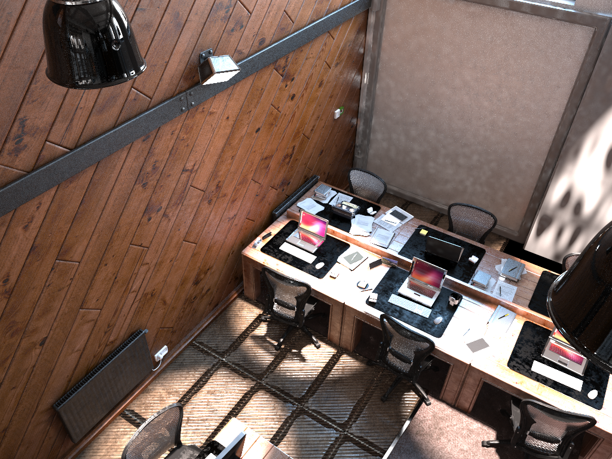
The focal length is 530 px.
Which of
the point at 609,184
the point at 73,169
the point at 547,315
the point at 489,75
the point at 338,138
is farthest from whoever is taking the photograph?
the point at 338,138

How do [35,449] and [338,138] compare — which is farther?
[338,138]

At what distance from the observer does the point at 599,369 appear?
500cm

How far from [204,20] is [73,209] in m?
1.86

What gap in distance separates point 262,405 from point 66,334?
209cm

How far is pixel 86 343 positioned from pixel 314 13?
4055mm

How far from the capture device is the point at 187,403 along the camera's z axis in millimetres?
5441

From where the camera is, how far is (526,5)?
581 cm

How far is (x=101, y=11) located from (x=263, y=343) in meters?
4.41

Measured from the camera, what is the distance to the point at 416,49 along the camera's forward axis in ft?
22.4

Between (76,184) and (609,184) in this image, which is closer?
(76,184)

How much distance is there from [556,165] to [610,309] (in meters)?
5.57

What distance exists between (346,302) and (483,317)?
1404 millimetres

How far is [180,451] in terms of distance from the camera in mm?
4572

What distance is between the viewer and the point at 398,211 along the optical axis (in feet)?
22.1

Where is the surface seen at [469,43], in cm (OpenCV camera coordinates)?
(198, -225, 643)

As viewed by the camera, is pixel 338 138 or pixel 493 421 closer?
pixel 493 421

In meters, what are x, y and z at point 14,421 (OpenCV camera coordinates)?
(-2.32, 1.53, 4.22)

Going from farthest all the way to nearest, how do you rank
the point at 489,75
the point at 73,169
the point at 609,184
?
the point at 489,75
the point at 609,184
the point at 73,169

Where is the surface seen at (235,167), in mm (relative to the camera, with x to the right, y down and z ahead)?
(-742, -648, 5550)

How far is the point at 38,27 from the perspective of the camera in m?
3.19

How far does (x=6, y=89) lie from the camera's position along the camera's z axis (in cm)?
316

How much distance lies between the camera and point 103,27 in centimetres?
226
